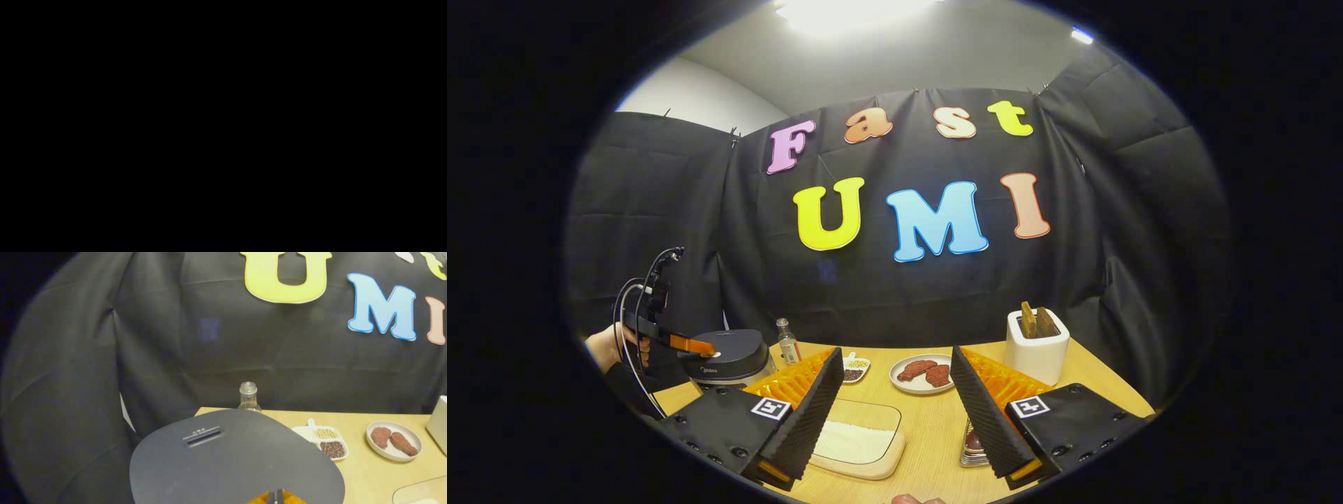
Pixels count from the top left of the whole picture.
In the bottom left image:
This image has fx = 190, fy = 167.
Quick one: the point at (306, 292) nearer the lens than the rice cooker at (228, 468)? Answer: No
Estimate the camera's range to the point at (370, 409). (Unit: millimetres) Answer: 665
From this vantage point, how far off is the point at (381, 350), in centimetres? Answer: 57.5
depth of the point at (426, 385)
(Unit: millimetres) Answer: 540
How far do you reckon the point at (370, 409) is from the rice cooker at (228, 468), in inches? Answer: 32.7
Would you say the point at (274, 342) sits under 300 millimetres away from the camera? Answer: No
